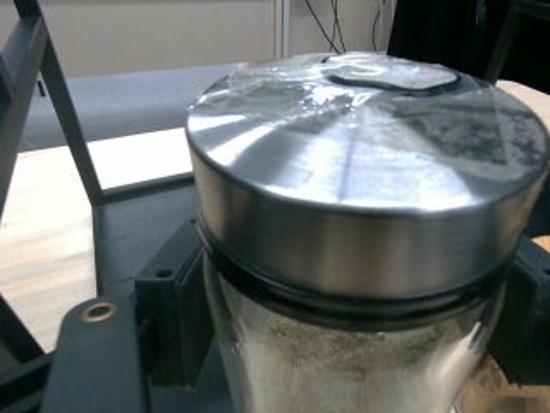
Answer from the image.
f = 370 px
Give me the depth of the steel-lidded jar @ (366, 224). ~4.5 centimeters
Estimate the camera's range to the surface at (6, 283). ~24.0 centimeters
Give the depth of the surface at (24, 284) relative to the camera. ~23.9 centimeters
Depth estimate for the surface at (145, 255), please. ~24.8 centimeters
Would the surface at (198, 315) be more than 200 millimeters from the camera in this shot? nope
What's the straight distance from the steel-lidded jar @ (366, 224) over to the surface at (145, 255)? ~22.6 centimeters
